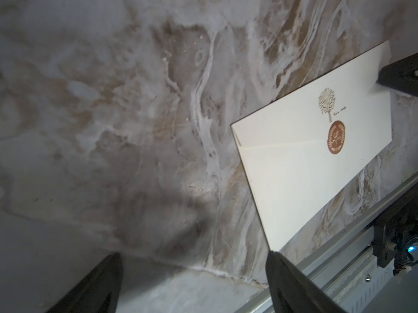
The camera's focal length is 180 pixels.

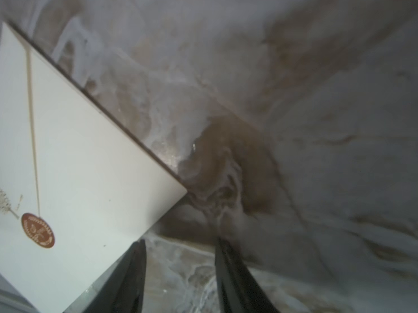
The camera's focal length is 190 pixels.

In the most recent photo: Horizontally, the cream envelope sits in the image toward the left.
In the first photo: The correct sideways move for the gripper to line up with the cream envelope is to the right.
